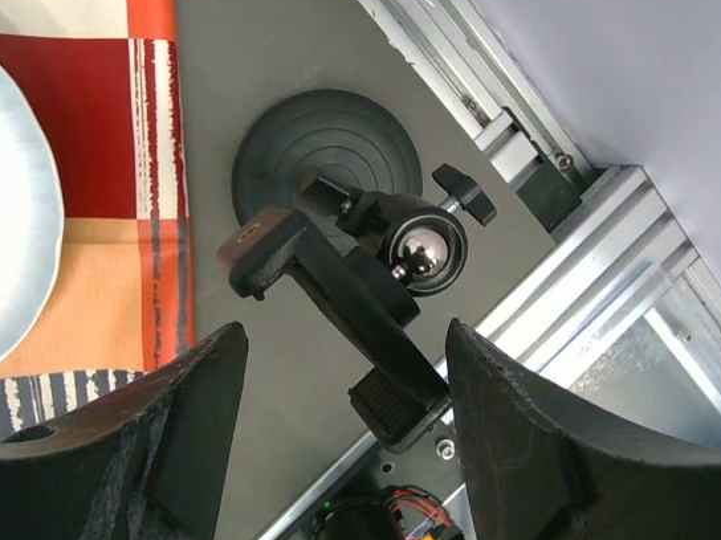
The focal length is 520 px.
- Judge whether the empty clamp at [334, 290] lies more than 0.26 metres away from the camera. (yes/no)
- no
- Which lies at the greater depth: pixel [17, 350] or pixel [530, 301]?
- pixel [530, 301]
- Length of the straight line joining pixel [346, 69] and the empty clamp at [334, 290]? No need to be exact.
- 0.21 metres
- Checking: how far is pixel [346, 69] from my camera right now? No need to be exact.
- 0.30 metres
